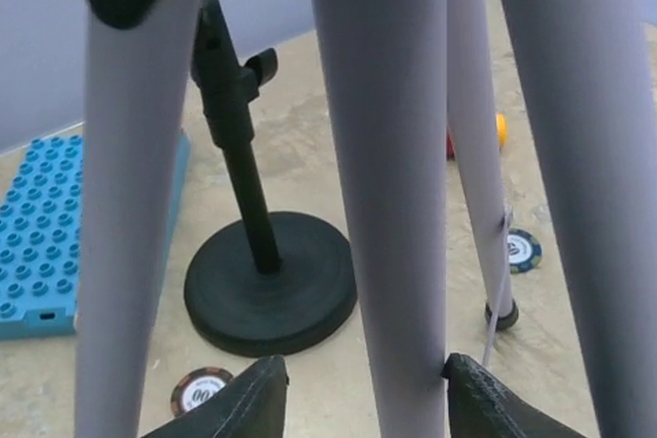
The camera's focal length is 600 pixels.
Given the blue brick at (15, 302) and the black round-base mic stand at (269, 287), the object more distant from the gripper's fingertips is the blue brick.
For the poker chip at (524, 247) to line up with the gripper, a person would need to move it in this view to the left.
